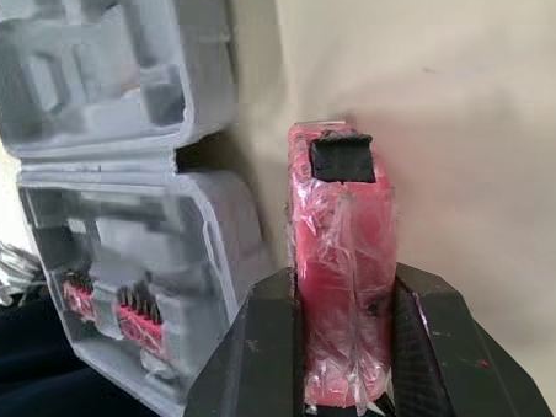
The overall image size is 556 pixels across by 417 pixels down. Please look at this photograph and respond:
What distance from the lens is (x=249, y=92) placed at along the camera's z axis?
5.64 inches

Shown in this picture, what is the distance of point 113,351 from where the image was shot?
30.4cm

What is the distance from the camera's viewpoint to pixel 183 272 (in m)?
0.190

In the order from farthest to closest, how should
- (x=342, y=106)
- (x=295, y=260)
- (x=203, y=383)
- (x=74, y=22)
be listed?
(x=74, y=22) > (x=342, y=106) > (x=295, y=260) > (x=203, y=383)

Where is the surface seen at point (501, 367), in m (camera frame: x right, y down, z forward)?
(0.030, 0.021, 0.062)

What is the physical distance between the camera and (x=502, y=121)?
9.2 centimetres

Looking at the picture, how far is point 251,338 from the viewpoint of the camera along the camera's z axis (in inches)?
2.71

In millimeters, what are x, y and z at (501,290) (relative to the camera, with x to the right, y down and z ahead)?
(48, 18, 100)

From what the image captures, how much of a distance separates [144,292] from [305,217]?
0.581 ft

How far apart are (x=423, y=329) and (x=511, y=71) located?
5.3cm

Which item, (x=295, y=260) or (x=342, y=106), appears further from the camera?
(x=342, y=106)

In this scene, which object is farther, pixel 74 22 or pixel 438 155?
pixel 74 22

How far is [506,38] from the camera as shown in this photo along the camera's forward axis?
8.9 cm

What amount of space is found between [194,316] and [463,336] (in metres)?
0.142

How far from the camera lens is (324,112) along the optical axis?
12.5 cm

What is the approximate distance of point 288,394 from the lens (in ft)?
0.195

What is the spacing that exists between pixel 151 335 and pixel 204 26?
5.73 inches
